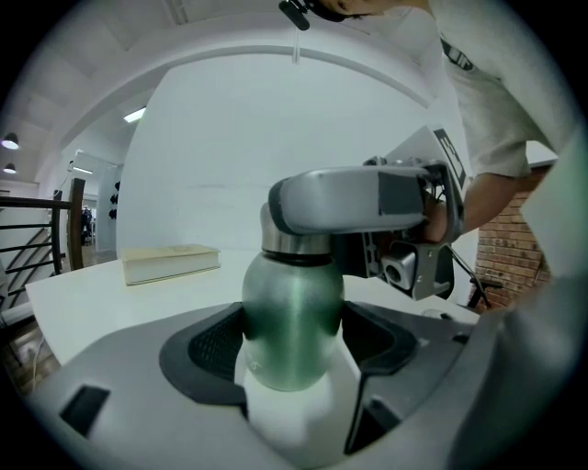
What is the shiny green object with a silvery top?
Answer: It is a metallic green bottle.
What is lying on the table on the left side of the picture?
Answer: A thick book
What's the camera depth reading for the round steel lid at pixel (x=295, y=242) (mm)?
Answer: 66 mm.
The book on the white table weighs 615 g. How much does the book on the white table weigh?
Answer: The book weighs 615 g.
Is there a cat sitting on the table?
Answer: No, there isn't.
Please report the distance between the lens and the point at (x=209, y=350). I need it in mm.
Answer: 46 mm.
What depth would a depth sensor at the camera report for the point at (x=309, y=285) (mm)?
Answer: 63 mm.
